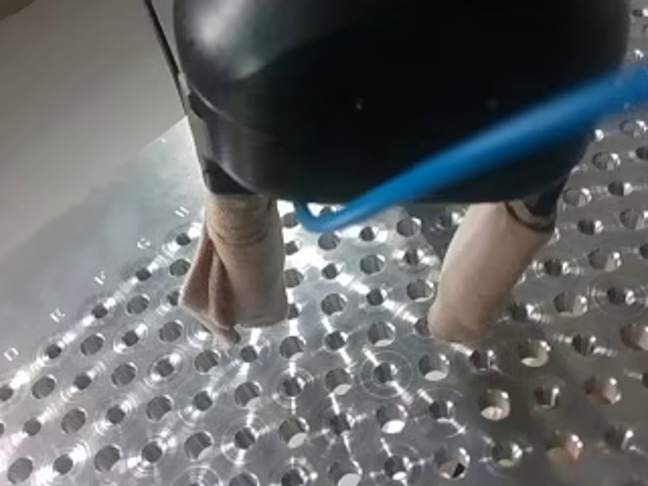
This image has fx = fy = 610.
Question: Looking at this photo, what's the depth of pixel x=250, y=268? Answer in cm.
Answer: roughly 12.7 cm

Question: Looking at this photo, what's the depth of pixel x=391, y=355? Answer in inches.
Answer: roughly 7.2 in

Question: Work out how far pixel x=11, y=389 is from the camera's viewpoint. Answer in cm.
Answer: roughly 20.6 cm

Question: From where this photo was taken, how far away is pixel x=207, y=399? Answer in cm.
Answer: roughly 18.8 cm

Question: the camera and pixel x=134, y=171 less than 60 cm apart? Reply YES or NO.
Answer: YES

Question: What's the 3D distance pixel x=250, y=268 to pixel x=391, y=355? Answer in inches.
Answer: roughly 2.9 in

